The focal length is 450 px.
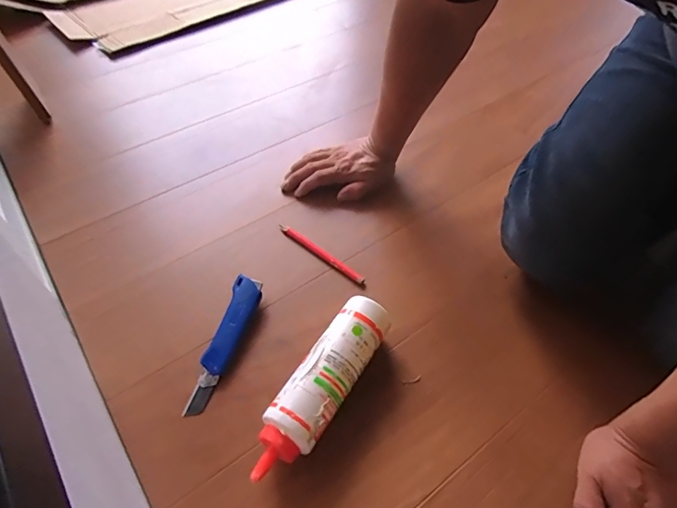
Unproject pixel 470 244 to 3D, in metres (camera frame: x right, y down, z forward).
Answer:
(0.185, -0.013, 0.636)

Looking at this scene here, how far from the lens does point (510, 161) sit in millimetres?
754

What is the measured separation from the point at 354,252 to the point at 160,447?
32.9 cm

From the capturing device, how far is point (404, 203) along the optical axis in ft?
2.233

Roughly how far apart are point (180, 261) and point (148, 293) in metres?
0.060

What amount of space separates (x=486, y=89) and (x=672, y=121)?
0.518 m

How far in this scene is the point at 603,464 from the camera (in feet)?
1.365

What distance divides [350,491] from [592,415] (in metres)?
0.260

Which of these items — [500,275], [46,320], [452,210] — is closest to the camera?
[46,320]

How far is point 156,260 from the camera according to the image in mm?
606

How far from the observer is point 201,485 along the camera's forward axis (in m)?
0.426

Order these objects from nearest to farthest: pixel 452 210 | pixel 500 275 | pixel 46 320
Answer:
pixel 46 320 → pixel 500 275 → pixel 452 210

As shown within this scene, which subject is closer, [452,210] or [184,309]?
[184,309]

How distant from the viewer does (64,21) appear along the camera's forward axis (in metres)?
1.077

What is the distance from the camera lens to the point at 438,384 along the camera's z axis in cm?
49.8

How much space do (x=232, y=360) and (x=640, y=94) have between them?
514 mm

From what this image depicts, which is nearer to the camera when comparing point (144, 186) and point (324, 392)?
point (324, 392)

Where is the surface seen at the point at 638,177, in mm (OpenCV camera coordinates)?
(300, -76, 459)

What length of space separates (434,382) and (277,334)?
0.615 ft

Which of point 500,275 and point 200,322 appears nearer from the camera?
point 200,322

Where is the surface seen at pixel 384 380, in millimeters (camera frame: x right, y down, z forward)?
(51, 140, 498)

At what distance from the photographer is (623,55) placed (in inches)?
19.96

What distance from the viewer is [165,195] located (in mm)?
687
